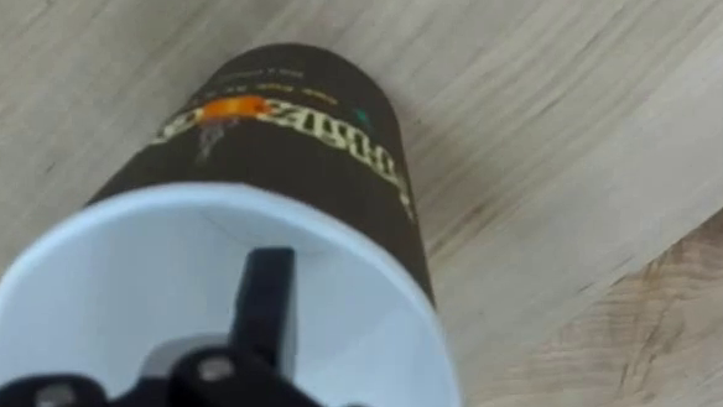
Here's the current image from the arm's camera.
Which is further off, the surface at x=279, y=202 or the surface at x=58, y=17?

That would be the surface at x=58, y=17.

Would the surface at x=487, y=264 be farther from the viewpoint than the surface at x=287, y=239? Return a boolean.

true

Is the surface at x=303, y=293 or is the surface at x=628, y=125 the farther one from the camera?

The surface at x=628, y=125, by depth.

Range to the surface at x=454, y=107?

Roughly 9.9 in.

